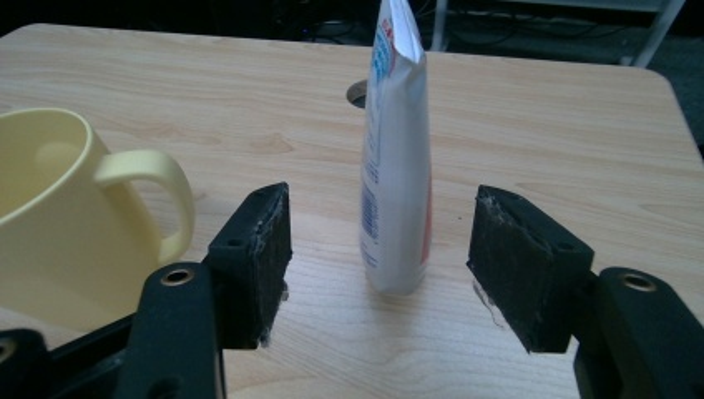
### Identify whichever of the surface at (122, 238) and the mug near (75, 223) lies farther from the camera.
surface at (122, 238)

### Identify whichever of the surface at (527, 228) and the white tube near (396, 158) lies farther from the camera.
white tube near (396, 158)

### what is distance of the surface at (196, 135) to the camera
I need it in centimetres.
32.0

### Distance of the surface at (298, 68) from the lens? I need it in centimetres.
37.9

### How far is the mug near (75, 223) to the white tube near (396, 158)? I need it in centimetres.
13.8

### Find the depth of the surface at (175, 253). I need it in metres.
0.208

